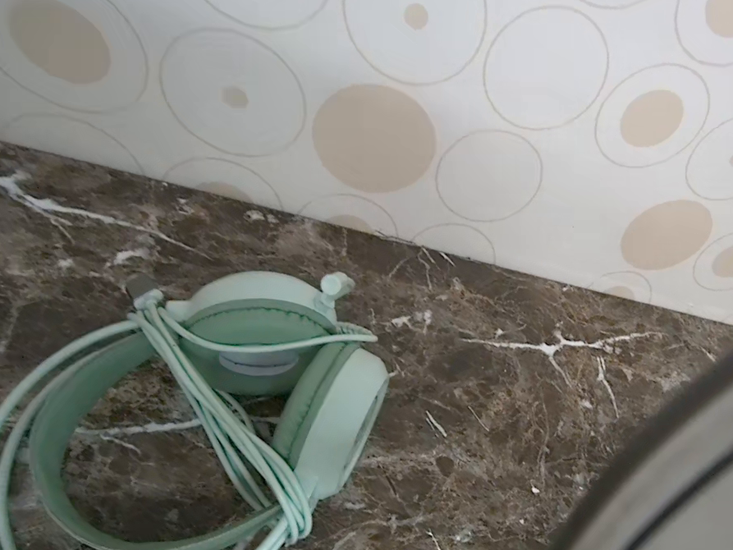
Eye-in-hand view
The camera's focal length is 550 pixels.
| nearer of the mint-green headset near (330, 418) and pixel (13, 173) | the mint-green headset near (330, 418) |
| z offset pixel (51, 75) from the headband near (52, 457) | 125 mm |
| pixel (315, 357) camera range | 375 mm |
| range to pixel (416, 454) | 450 mm |
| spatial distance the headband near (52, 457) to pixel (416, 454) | 233 mm |
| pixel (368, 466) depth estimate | 436 mm |
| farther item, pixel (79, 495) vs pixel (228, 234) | pixel (228, 234) |
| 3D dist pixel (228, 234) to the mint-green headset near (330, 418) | 233 mm |
